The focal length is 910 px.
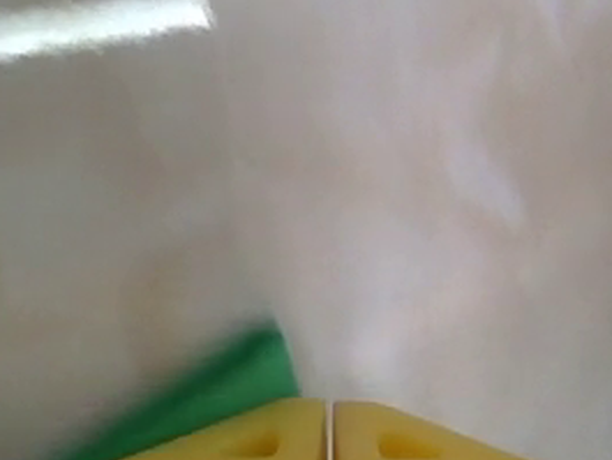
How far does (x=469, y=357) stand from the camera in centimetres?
11.7

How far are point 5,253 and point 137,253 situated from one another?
12 millimetres

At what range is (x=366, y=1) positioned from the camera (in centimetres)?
9.4

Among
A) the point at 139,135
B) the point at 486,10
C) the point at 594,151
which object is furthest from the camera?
the point at 594,151

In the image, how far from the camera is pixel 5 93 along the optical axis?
0.072 m

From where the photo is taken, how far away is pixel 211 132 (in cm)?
8.5

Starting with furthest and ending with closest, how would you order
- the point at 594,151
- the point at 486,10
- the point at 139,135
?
the point at 594,151, the point at 486,10, the point at 139,135

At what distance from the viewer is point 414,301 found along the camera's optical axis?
0.108 metres

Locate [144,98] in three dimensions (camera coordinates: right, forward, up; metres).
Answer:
(-0.014, 0.080, 0.012)

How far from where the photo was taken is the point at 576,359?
0.437ft

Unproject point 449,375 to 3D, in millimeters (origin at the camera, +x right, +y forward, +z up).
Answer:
(18, 115, -18)

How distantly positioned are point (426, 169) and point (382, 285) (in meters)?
0.014

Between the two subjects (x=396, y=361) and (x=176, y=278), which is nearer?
(x=176, y=278)

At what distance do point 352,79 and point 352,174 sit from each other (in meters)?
0.010

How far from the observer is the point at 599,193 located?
0.130 meters

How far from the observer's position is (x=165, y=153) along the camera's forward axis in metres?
0.082

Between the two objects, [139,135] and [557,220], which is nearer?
[139,135]

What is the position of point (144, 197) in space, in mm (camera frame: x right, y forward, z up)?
(-14, 82, 3)

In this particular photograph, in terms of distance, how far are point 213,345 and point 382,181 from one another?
0.086 feet

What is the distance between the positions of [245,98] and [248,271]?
1.7 centimetres

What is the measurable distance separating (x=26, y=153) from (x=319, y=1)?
0.110 ft

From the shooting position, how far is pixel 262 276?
9.3 cm

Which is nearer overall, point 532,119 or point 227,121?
point 227,121
